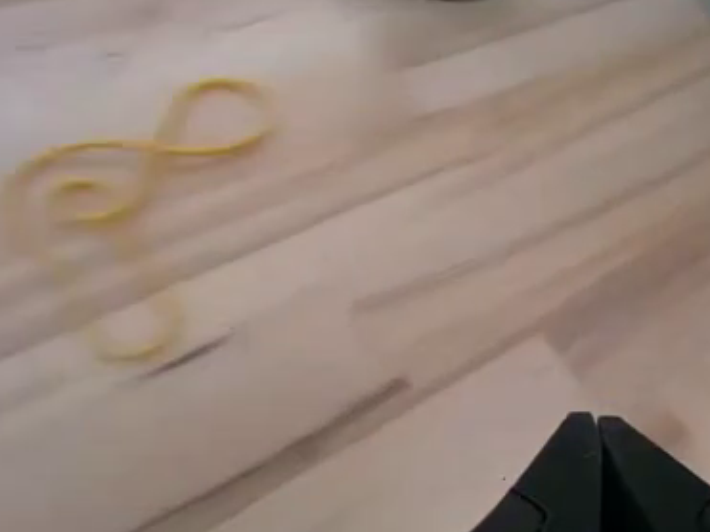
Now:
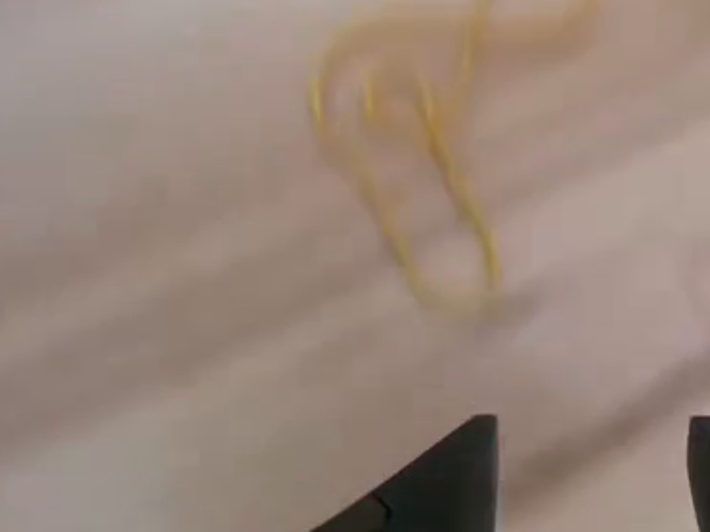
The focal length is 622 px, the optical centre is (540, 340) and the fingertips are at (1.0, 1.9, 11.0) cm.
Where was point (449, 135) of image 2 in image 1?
[129, 225]
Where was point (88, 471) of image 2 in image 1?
out of view
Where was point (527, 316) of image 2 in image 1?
[208, 362]
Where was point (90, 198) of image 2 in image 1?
out of view
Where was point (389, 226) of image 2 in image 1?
[67, 297]
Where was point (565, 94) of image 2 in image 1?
[242, 190]
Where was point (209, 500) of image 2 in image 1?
out of view
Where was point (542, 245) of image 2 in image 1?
[222, 305]
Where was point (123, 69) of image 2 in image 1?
out of view
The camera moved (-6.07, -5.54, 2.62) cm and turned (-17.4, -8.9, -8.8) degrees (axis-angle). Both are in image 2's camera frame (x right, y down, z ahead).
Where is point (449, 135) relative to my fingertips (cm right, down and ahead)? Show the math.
In image 1: (129, 225)
Lens distortion: small
Corrected for the turn = (129, 225) rotated by (17.4, 8.9, 8.8) degrees = (254, -28)
Shift in x = 254 − 449 = -195 px
Pixels from centre = 254 − 540 = -286 px
Depth = (focal length × move right − pixels from centre × move ahead) ÷ shift = (622 × (-6.07) − (-286) × 2.62) ÷ (-195) = (-3775.54 − (-749.32)) ÷ (-195) = -3026.22 ÷ (-195) = 15.5 cm
Right of the camera = (x − centre x) × depth ÷ focal length = (449 − 540) × 15.5 ÷ 622 = -2.3 cm
Down from the camera = (y − centre y) × depth ÷ focal length = (135 − 340) × 15.5 ÷ 622 = -5.1 cm
Offset = (right, down, depth) − fingertips = (-2.3, -5.1, 15.5) − (1.0, 1.9, 11.0) = (-3.3, -7.0, 4.5) cm
Would the fingertips close on that exact spot? no
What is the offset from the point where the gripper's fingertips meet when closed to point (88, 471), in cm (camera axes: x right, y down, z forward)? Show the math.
In image 1: out of view, so can't triangulate
Depth ≈ 13.0 cm
Right of the camera ≈ -9.6 cm
Down from the camera ≈ 2.8 cm
Offset = (right, down, depth) − fingertips = (-9.6, 2.8, 13.0) − (1.0, 1.9, 11.0) = (-10.6, 0.9, 2.0) cm
Would the fingertips close on that exact spot? no
